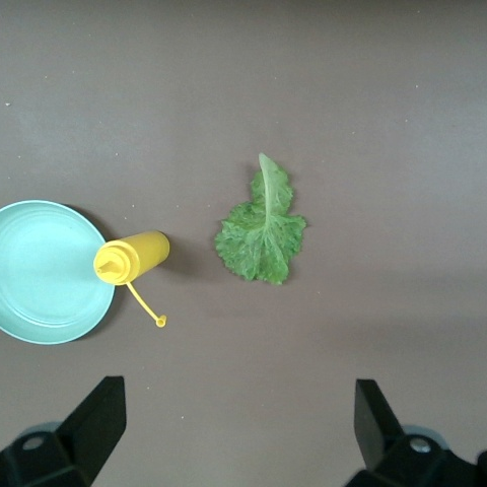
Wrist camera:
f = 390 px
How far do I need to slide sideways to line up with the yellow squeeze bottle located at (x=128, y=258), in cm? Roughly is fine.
left 13 cm

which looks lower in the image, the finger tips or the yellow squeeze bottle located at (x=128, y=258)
the finger tips

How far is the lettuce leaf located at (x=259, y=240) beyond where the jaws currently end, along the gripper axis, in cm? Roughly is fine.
37 cm

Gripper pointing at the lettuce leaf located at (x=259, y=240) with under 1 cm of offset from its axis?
no

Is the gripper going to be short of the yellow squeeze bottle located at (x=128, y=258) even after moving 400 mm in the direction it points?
no

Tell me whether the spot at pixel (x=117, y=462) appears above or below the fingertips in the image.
below

